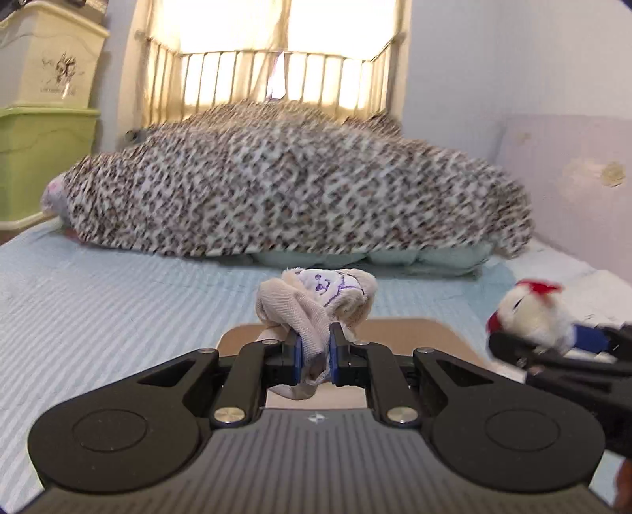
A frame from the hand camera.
1. From the camera, how far is pixel (211,373), in centimetres? A rough figure will do. Don't use digits.
Eight centimetres.
2. depth check: pixel (337,234) vs pixel (400,379), which is farther
Pixel (337,234).
3. Relative to pixel (553,303), how far back does pixel (192,258) sit, in centimetres? A rough figure will do. Don't use digits.
Fifty-seven centimetres.
